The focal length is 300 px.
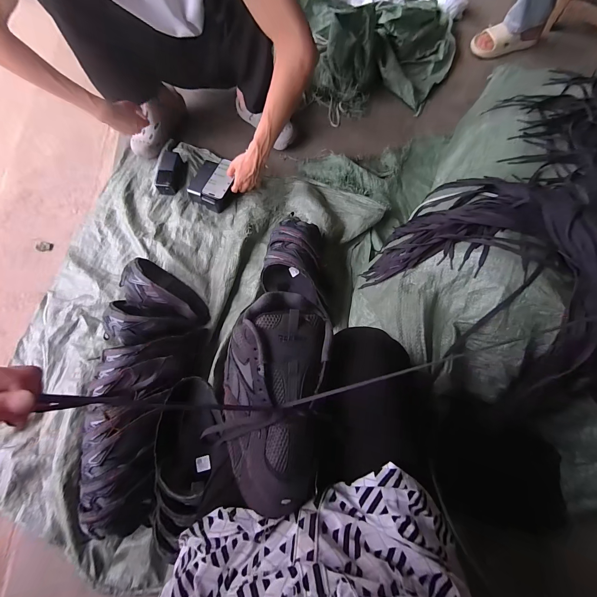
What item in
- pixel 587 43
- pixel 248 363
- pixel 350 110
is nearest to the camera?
pixel 248 363

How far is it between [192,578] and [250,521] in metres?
0.081

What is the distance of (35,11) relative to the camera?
63.5 centimetres

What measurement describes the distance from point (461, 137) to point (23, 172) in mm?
1369

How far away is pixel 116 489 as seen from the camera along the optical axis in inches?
22.80

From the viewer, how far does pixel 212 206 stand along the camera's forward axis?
0.924m

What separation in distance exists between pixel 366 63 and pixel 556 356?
1061 mm

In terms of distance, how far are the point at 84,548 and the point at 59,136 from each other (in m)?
1.263

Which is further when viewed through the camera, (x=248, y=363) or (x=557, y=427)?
(x=557, y=427)

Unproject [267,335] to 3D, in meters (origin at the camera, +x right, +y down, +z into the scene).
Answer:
(-0.035, 0.041, 0.336)

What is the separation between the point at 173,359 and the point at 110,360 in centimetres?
13.3

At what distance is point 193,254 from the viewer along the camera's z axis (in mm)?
871

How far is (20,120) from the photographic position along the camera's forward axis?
1.136 meters

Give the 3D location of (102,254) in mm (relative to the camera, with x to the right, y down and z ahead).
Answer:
(-584, -131, 882)

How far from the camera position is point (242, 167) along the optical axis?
80.6 centimetres

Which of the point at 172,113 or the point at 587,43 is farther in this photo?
the point at 587,43

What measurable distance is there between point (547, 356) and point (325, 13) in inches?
56.91

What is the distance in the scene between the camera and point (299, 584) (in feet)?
0.874

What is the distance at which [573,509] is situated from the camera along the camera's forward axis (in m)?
0.668

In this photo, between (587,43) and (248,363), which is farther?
(587,43)

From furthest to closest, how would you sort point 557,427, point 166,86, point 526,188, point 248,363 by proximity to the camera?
point 166,86 → point 557,427 → point 526,188 → point 248,363

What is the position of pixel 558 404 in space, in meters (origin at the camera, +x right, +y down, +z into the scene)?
(0.544, 0.221, 0.619)

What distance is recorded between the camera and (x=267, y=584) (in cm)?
27.9
